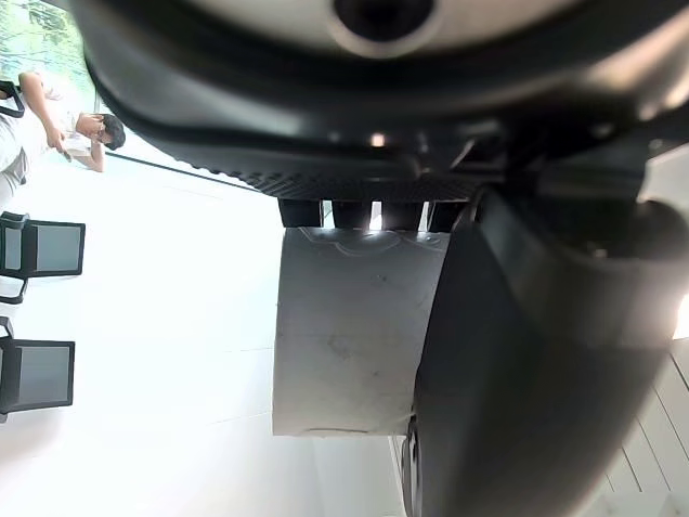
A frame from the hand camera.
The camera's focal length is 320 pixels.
From the lens, point (x=157, y=64) is about 4.5 centimeters away.
From the lens, point (x=648, y=265) is about 4.0 centimeters away.
From the lens, point (x=343, y=191) is about 7.2 centimeters away.
From the lens, point (x=454, y=374) is about 5.9 centimeters away.
From the lens, point (x=413, y=338) is about 8.5 centimeters away.
From the lens, point (x=389, y=262) is about 9.5 centimeters away.
The actual distance between point (x=452, y=364) and point (x=157, y=64) is close to 6.5 centimeters.
Point (x=389, y=262) lies at a distance from point (x=648, y=265) of about 6.1 centimeters.
